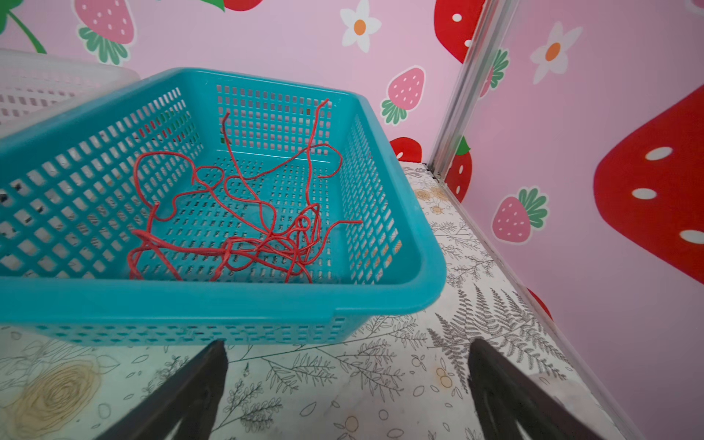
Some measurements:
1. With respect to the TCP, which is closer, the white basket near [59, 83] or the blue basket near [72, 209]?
blue basket
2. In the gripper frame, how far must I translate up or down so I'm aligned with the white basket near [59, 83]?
0.086 m up
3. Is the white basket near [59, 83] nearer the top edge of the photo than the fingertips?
yes
